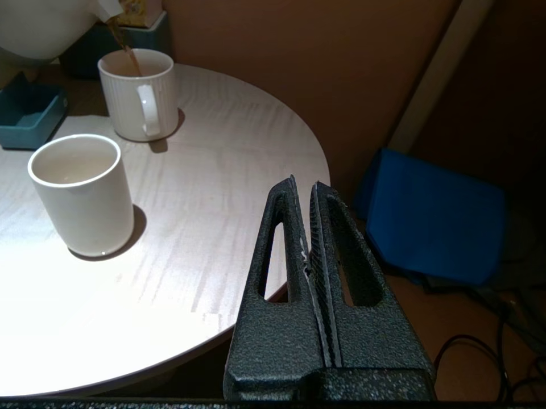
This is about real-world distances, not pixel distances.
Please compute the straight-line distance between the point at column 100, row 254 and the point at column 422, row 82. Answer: Best guess: 26.6 inches.
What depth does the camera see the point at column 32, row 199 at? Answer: About 16.6 inches.
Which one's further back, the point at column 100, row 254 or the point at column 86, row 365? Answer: The point at column 100, row 254, by depth.
